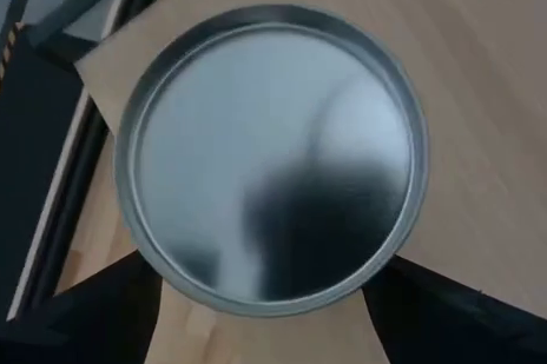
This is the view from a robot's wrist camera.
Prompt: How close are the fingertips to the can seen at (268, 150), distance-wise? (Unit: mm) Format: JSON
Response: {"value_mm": 42}

